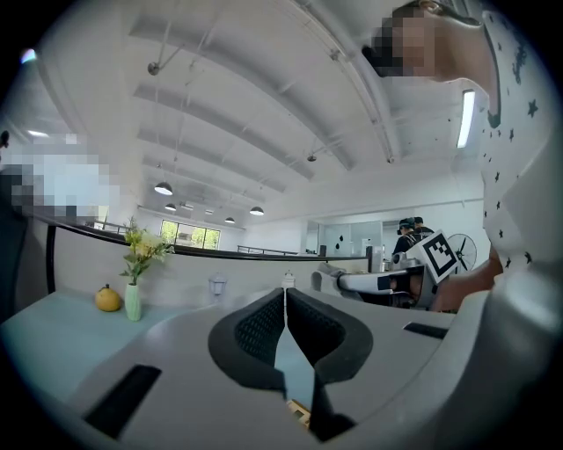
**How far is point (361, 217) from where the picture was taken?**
420.8cm

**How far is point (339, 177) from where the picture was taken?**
405.8cm

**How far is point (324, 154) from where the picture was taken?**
329.3cm

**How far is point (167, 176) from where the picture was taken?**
407.7cm

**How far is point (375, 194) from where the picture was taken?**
320.5cm

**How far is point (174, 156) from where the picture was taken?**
334.8cm

